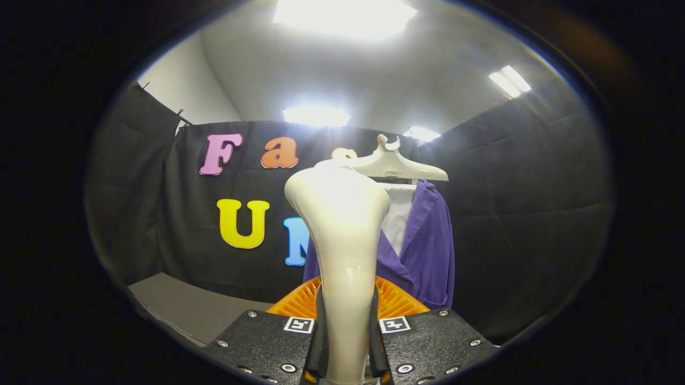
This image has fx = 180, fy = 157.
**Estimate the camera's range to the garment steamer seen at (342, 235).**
I'd say 11.4 centimeters.

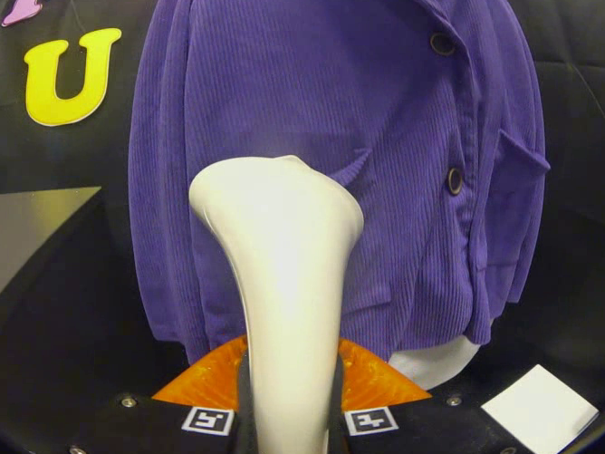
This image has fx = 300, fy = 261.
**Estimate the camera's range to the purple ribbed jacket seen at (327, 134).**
I'd say 18.2 centimeters.

